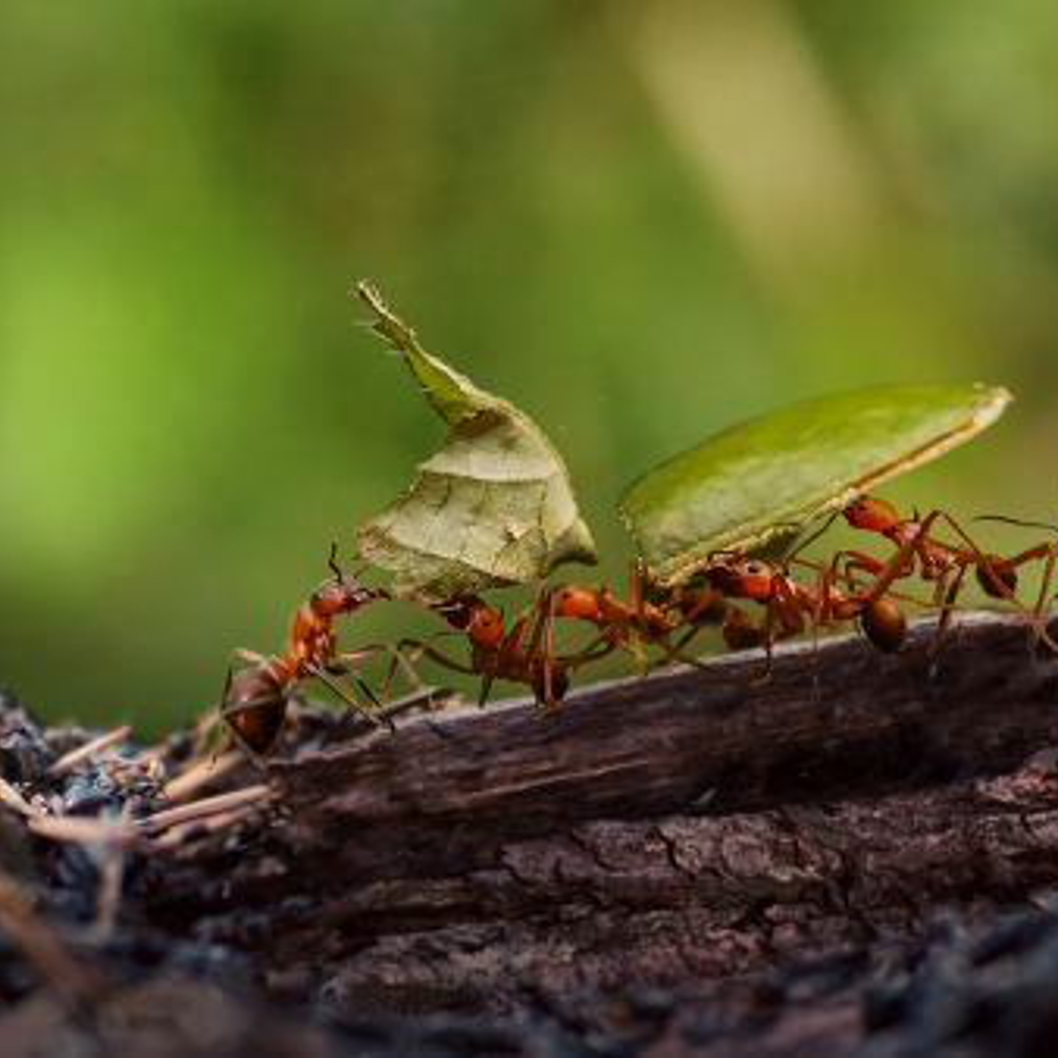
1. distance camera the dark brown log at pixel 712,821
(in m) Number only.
0.053
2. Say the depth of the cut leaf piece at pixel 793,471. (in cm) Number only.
5.3
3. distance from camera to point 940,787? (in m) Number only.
0.054
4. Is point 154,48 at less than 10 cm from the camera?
Yep
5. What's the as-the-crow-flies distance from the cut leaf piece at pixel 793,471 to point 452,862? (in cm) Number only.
2.4
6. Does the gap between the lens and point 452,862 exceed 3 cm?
Yep
